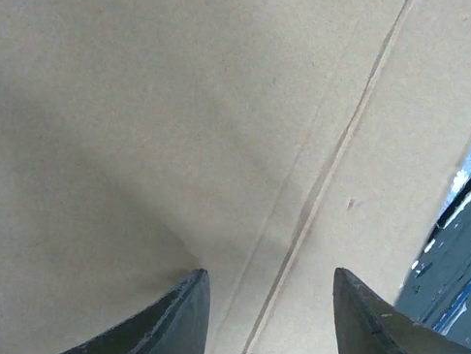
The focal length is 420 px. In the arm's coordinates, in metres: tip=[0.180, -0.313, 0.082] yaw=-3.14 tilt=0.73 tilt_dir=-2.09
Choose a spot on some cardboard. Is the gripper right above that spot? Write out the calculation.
Cardboard: pixel (124, 136)
Spot straight below the gripper: (256, 265)
Error right in the picture ≈ -0.044 m
Error up in the picture ≈ 0.050 m
Picture right, in the arm's axes = (cos(yaw), sin(yaw)) = (cos(-3.14), sin(-3.14)) = (-1.000, -0.002)
Picture up, in the arm's axes = (-sin(yaw), cos(yaw)) = (0.002, -1.000)
Move = error right · picture right + error up · picture up = -0.044 · (-1.000, -0.002) + 0.050 · (0.002, -1.000) = (0.044, -0.050) m
Target = tip + move = (0.180, -0.313) + (0.044, -0.050) = (0.224, -0.363) m
Distance to move = √(0.044² + (-0.050)²) = 0.067 m
Lined up (within 0.02 m)? 0.067 ≥ 0.02, so no
